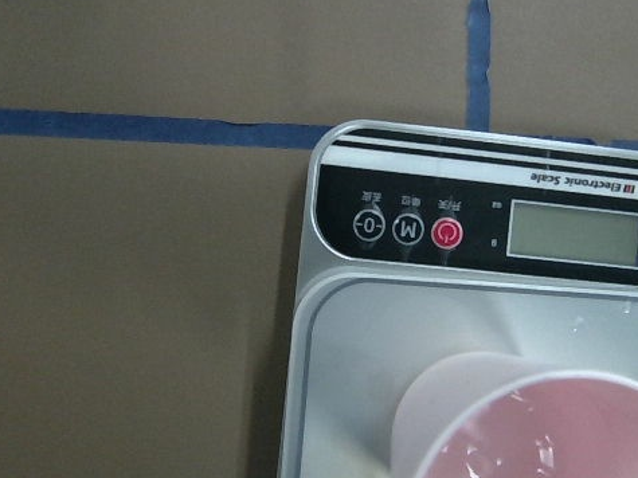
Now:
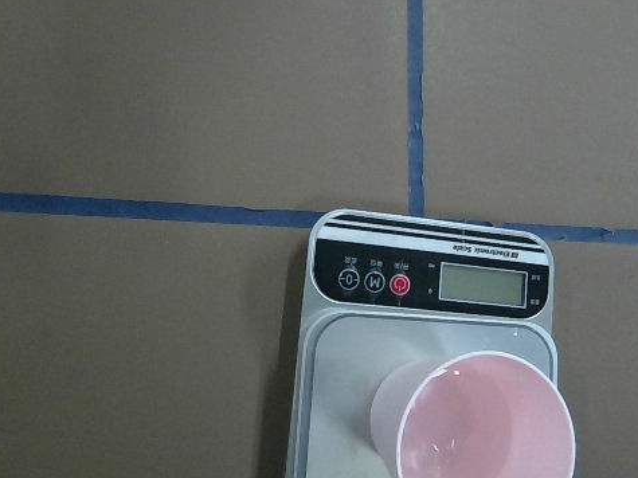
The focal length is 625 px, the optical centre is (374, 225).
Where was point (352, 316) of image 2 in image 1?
[368, 281]
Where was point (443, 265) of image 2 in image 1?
[515, 204]
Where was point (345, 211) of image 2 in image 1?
[365, 123]
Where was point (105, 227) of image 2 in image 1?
[27, 150]
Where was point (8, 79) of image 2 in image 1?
out of view
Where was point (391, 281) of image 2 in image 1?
[433, 228]
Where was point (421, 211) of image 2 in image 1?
[484, 123]
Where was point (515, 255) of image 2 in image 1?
[629, 189]
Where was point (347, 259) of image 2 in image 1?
[366, 196]
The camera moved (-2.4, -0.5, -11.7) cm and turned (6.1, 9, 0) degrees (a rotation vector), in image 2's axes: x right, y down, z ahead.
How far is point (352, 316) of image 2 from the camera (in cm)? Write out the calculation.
In image 1: (368, 281)
Lens distortion: small
With the camera's turn undone = (368, 281) rotated by (-6.1, -9, 0) degrees = (268, 350)
Parallax in x = 268 - 352 = -84 px
Pixels from centre = 268 - 374 = -106 px
Depth = (focal length · move right - pixels from centre · move ahead) / parallax = (625 · (-2.4) - (-106) · (-11.7)) / (-84) = (-1500 - 1240.2) / (-84) = -2740.2 / (-84) = 32.6 cm
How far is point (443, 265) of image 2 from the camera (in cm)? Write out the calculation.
In image 1: (515, 204)
Lens distortion: small
With the camera's turn undone = (515, 204) rotated by (-6.1, -9, 0) degrees = (415, 270)
Parallax in x = 415 - 443 = -28 px
Pixels from centre = 415 - 374 = 41 px
Depth = (focal length · move right - pixels from centre · move ahead) / parallax = (625 · (-2.4) - 41 · (-11.7)) / (-28) = (-1500 - (-479.7)) / (-28) = -1020.3 / (-28) = 36.4 cm
